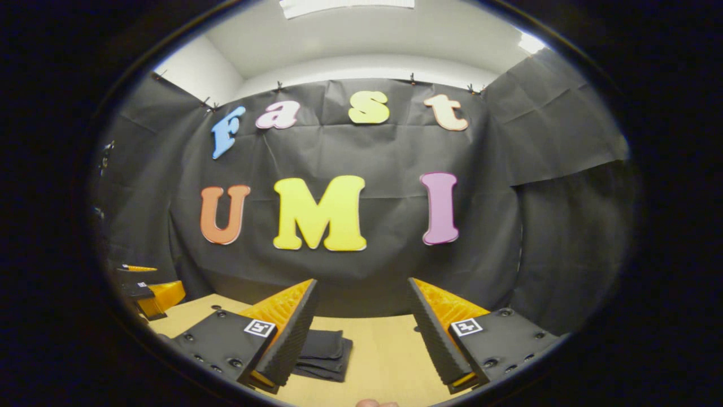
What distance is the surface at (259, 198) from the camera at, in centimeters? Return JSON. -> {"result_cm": 212.5}
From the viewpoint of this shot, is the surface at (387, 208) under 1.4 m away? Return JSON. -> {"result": false}
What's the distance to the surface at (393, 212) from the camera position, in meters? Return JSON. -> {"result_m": 2.209}
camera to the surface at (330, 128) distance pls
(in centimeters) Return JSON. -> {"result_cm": 232.2}
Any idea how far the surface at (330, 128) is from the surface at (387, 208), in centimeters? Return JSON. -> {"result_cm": 151.3}
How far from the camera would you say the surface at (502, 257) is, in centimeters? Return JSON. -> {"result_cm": 221.1}
